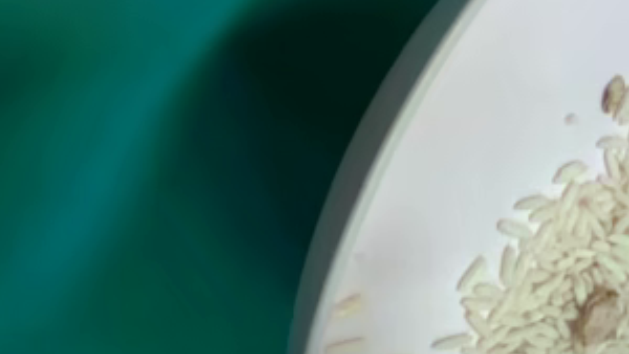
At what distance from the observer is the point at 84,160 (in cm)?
15.7

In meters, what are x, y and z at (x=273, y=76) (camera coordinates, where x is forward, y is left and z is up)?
(0.175, 0.011, 0.026)

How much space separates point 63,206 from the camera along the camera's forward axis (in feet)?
0.51

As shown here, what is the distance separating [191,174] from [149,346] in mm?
44

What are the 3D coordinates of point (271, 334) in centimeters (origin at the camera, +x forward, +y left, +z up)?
(18.6, 1.2, -4.3)

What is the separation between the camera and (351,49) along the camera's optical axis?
0.607 ft

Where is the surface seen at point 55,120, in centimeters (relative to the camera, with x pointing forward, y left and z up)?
(15.2, 5.9, 1.3)

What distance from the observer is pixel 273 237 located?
182 millimetres

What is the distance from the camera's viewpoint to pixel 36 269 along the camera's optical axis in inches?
6.09

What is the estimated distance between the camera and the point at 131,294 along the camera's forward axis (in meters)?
0.17

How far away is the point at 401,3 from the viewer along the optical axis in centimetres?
19.0

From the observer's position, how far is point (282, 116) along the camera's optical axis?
17.8 cm

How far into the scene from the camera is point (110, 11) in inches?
6.07

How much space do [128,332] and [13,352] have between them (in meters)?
0.03

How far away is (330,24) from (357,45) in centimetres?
1.0
